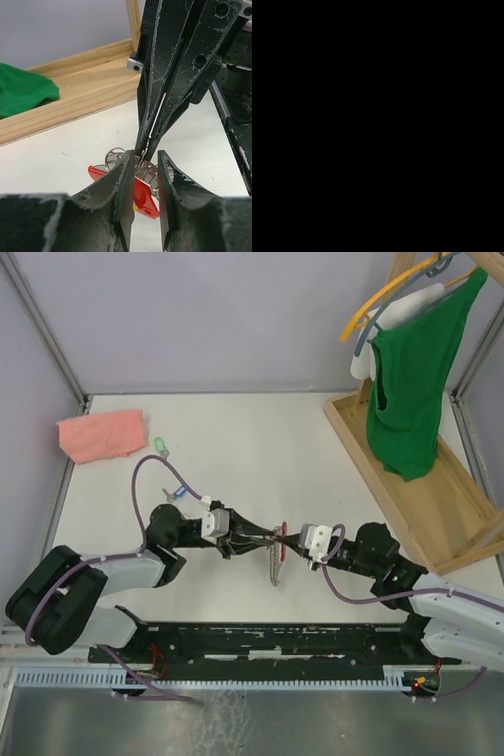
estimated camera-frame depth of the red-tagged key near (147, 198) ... 16 centimeters
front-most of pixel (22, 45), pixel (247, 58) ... Pixel (247, 58)
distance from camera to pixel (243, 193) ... 29 centimeters
